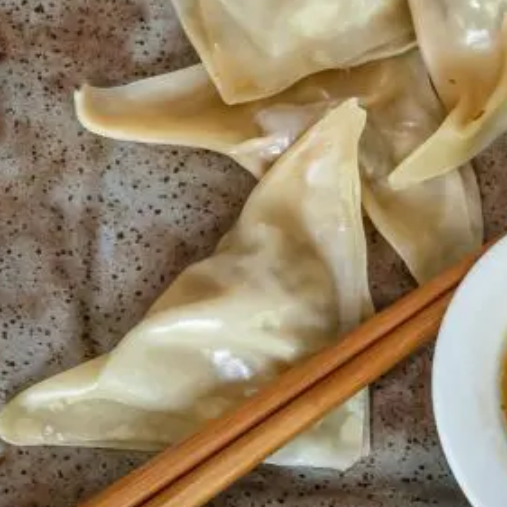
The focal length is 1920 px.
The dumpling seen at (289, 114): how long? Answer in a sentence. The longest measurement of the dumpling seen at (289, 114) is around 96 mm.
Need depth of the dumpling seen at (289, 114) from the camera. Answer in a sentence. The distance from the camera to the dumpling seen at (289, 114) comes out to 458 mm.
